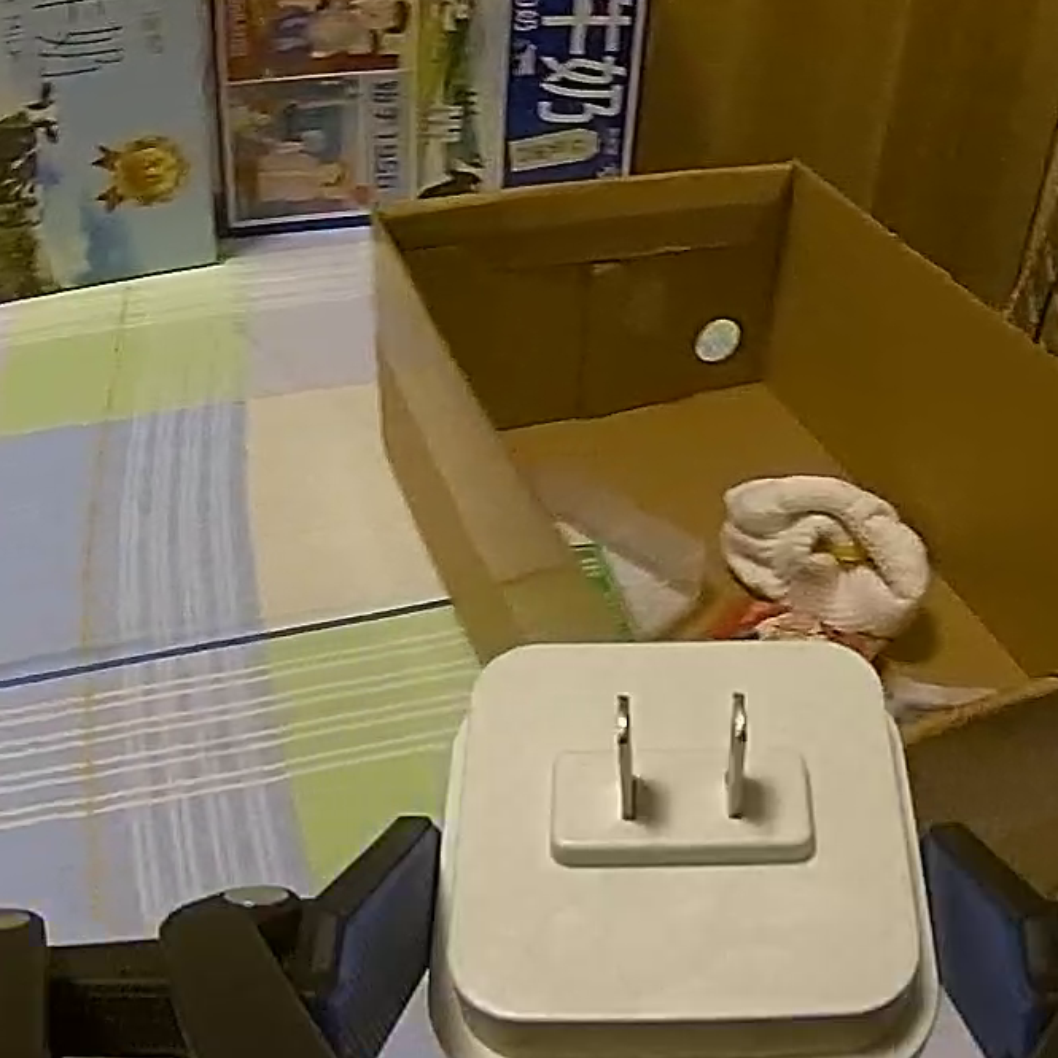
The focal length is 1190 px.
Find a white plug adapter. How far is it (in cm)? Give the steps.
Location: (684, 899)
Endpoints: (440, 885), (921, 877)
Span in pixels = √((921 - 440)² + (885 - 877)²) = 481 px
Actual span ≈ 5.2 cm
Depth = focal length × actual span / span in pixels = 1190 × 5.2 / 481 = 12.9 cm
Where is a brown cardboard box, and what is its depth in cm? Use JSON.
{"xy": [543, 318], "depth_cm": 54.3}
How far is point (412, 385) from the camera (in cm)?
45.6
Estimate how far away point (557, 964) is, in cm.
11.7
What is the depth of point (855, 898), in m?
0.123
